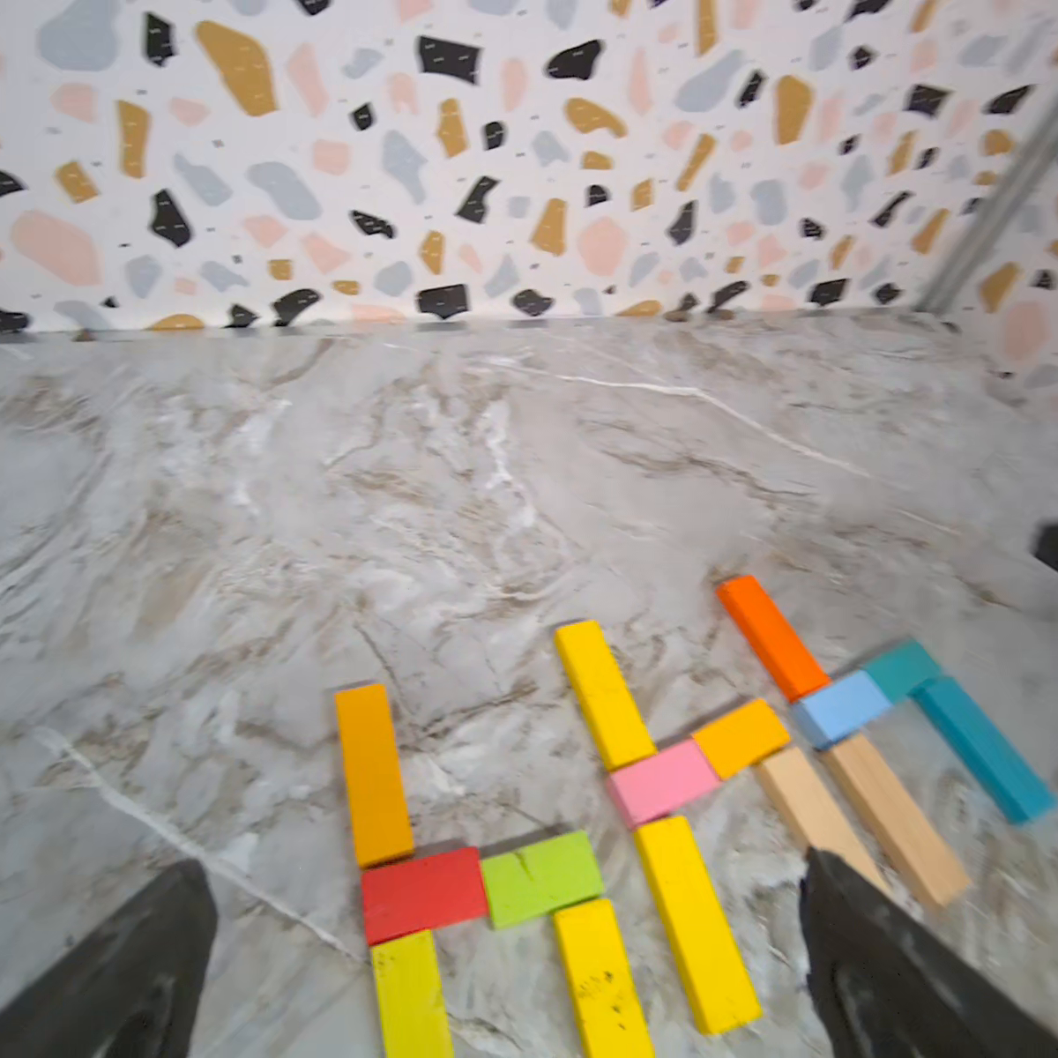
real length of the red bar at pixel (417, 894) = 6 cm.
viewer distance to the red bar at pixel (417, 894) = 29 cm.
